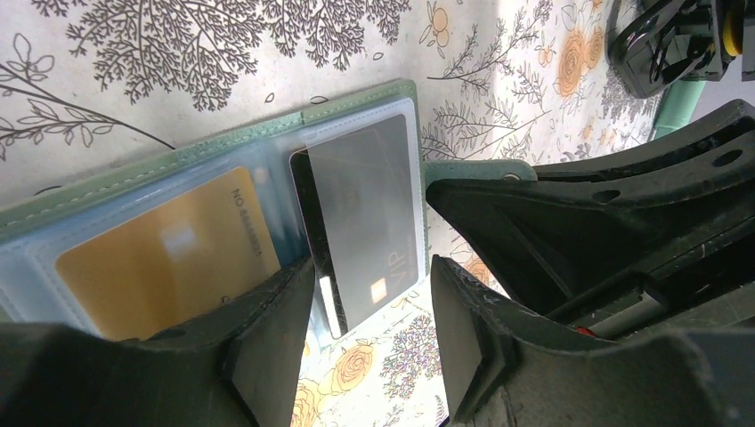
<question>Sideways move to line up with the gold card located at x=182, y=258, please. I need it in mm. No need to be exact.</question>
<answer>56 mm to the left</answer>
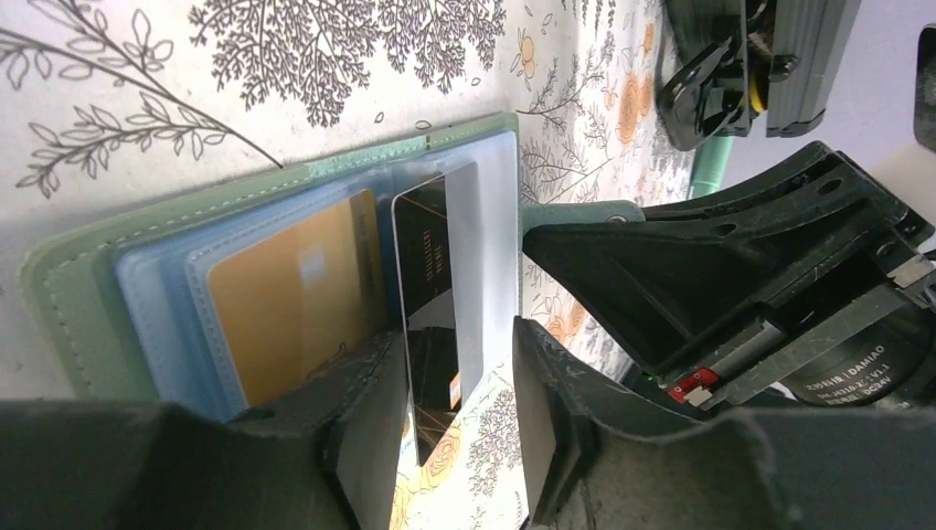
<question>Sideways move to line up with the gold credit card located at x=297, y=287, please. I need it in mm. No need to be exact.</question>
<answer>36 mm to the left</answer>
